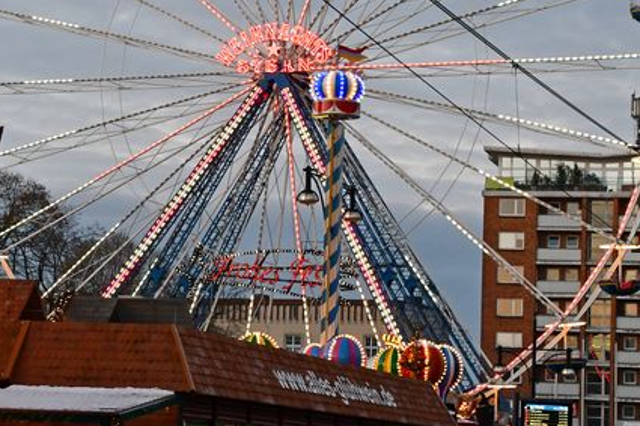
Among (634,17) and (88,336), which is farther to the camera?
(634,17)

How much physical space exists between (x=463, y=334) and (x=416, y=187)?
5475 mm

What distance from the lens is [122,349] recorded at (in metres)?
23.7

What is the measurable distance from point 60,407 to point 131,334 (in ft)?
5.00

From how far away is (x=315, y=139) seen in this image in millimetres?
44698

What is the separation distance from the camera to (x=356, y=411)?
1189 inches

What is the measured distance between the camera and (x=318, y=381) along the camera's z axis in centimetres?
2879

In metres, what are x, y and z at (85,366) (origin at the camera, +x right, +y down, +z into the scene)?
(-3.24, 2.12, 23.97)

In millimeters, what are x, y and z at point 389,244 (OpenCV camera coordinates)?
(1805, 824, 45806)

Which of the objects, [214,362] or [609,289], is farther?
[609,289]

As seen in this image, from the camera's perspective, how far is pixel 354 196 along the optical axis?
4534 centimetres

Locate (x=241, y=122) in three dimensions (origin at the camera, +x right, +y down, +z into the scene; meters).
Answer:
(-2.02, -2.34, 44.94)

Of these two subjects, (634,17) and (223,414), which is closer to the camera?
(223,414)

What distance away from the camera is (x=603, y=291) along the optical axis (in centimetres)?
4742

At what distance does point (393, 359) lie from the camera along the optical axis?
145ft

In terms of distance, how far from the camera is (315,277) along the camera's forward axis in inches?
1940

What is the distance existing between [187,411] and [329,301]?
2028 centimetres

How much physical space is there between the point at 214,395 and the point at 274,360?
312 centimetres

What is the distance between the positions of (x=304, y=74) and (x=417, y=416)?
1285cm

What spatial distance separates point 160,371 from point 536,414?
43.7 meters

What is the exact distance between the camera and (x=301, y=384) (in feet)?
91.4
